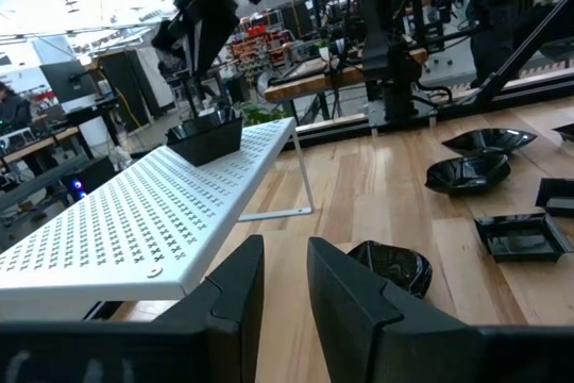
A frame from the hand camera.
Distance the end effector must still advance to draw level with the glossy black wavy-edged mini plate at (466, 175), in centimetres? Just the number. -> 31.1
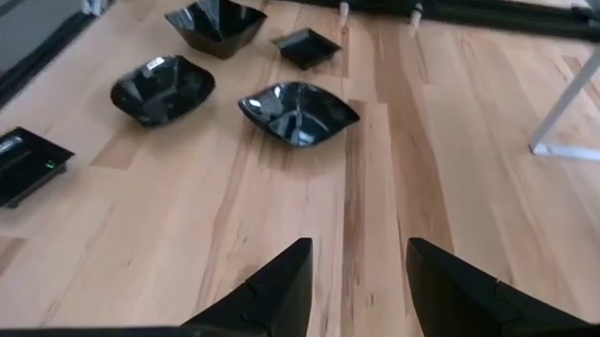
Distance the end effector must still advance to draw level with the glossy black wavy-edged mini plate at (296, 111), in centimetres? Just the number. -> 24.0
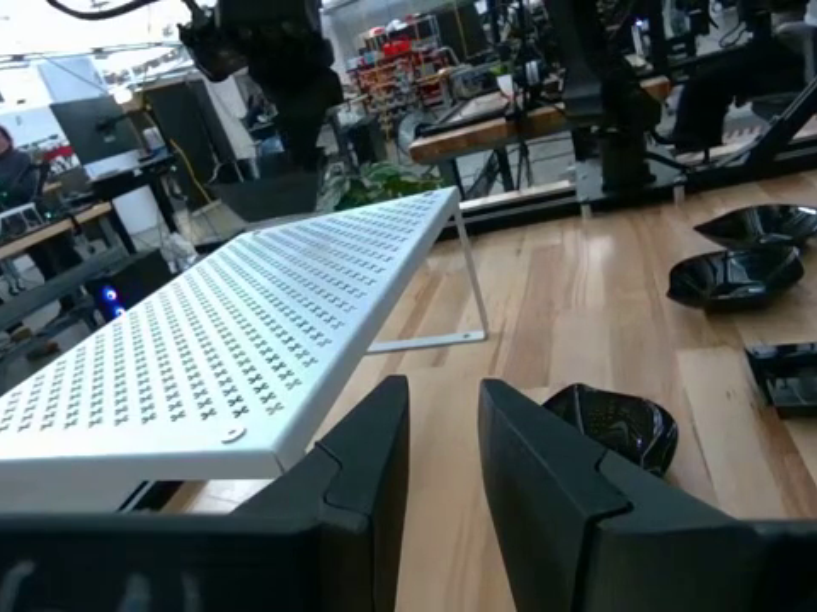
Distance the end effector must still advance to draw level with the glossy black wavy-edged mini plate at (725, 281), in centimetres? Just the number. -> 31.3
